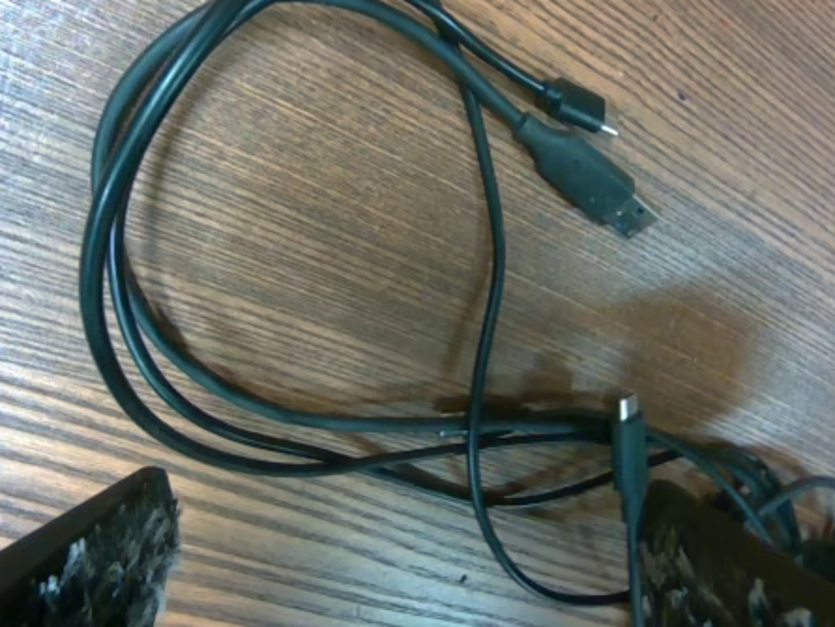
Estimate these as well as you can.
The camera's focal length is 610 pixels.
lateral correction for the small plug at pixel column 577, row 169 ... right: 4.6 cm
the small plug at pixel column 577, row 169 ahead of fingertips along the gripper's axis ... 9.6 cm
